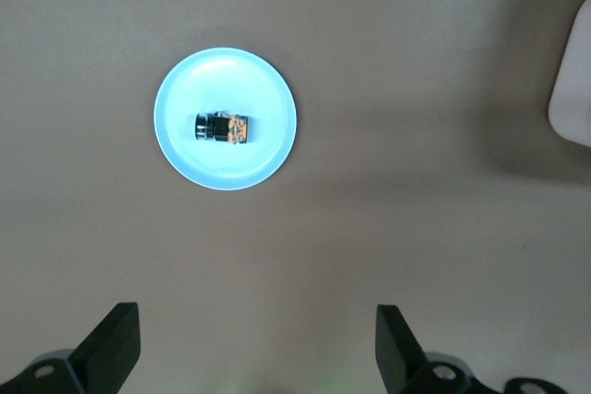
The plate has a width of 0.185 metres.
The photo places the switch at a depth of 0.512 metres.
